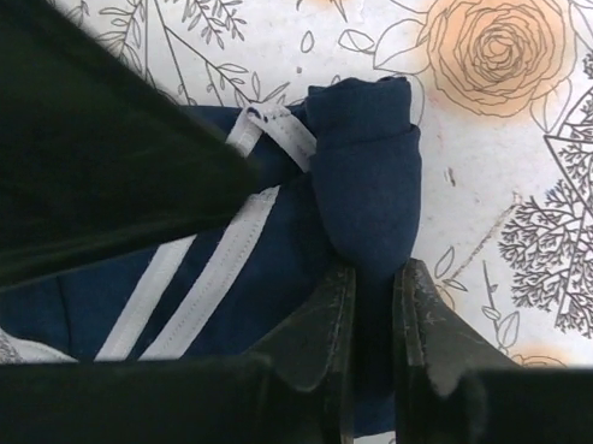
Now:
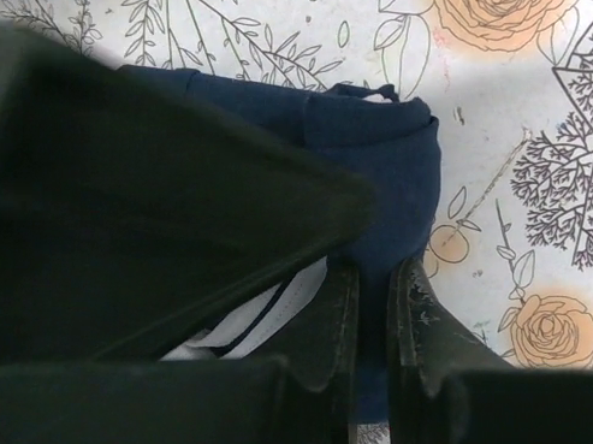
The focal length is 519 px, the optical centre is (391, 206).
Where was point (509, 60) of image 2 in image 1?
[502, 126]
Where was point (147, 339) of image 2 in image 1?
moved
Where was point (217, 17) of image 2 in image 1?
[200, 61]
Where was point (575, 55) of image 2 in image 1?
[566, 125]
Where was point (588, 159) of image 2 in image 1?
[575, 225]
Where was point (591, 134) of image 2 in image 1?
[578, 201]
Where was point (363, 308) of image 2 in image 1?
on the gripper
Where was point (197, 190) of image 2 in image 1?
moved
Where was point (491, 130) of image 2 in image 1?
[481, 193]
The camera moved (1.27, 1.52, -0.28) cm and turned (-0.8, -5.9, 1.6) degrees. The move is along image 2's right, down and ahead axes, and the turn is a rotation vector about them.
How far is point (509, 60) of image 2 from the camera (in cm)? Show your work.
In image 1: (502, 126)
Lens distortion: small
Corrected for the turn = (502, 126) rotated by (0.8, 5.9, -1.6) degrees = (557, 112)
Shift in y = 112 − 60 = 52 px
Pixels from centre = 112 − 206 = -94 px
Depth = (focal length × move down − pixels from centre × move ahead) ÷ shift = (519 × 1.52 − (-94) × (-0.28)) ÷ 52 = (788.88 − 26.32) ÷ 52 = 762.56 ÷ 52 = 14.7 cm
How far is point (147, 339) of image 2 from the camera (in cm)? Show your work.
In image 1: it moved, so can't triangulate
Estimated depth ≈ 9.6 cm
